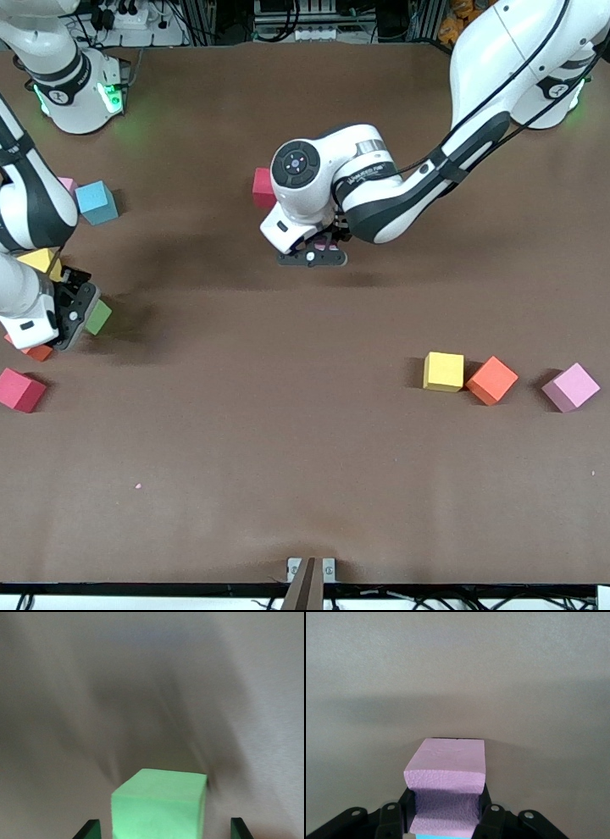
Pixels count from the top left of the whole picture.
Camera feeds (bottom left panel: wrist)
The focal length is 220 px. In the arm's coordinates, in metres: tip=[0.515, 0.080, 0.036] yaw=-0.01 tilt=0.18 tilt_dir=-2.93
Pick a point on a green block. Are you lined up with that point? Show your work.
Green block: pixel (158, 827)
Going straight down, the gripper lands at: (166, 820)
Offset right in the image: about 0.001 m
Offset up in the image: about 0.010 m (measured parallel to the ground, though from here the point appears below the landing spot)
Image right, in the arm's axes = (cos(yaw), sin(yaw)) = (cos(-0.01), sin(-0.01)) = (1.000, -0.010)
Image up, in the arm's axes = (-sin(yaw), cos(yaw)) = (0.010, 1.000)
Move = offset right * image right + offset up * image up = 0.001 * (1.000, -0.010) + 0.010 * (0.010, 1.000) = (0.001, 0.010) m
Target = tip + move = (0.515, 0.080) + (0.001, 0.010) = (0.516, 0.090) m
Distance to move = sqrt(0.001^2 + 0.010^2) = 0.010 m
Lined up (within 0.02 m)? 0.010 < 0.02, so yes
